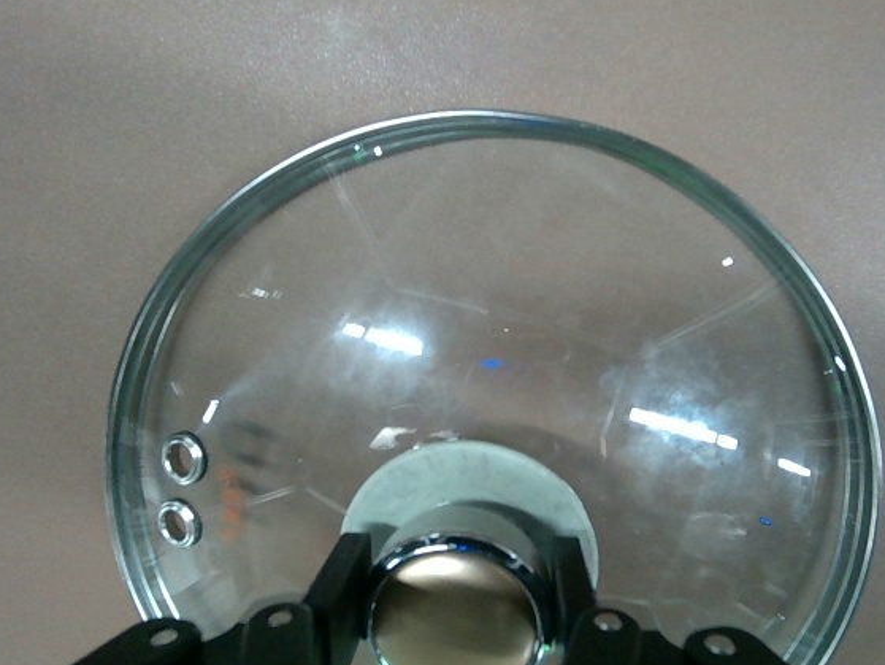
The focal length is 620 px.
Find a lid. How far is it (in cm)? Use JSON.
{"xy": [530, 286], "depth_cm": 18.3}
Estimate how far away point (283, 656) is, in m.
0.101
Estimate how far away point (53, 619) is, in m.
0.230
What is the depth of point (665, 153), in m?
0.175
